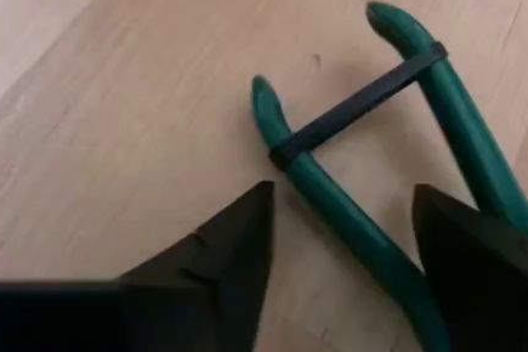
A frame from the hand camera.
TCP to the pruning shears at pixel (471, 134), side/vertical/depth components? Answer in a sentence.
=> The fingertips need to go 3.1 centimetres right, 2.0 centimetres up and 0.0 centimetres back.
